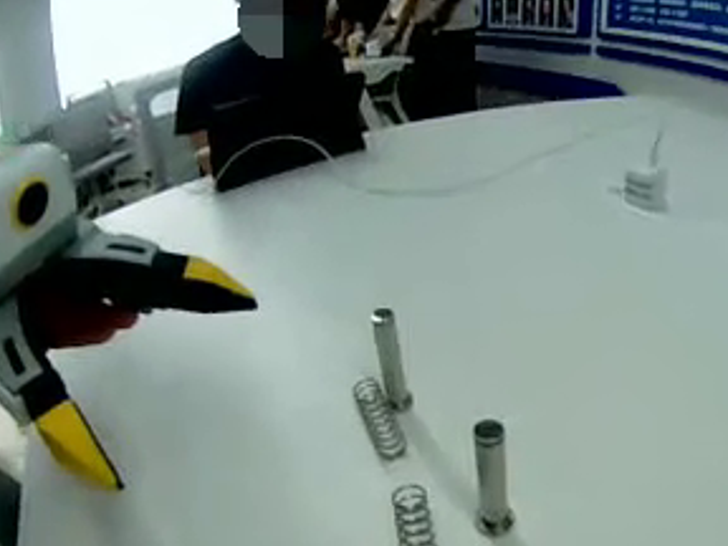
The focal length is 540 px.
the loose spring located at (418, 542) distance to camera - 20.5 cm
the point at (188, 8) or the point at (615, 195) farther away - the point at (188, 8)
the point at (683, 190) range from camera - 51.8 cm
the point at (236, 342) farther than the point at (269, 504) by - 13.4 cm
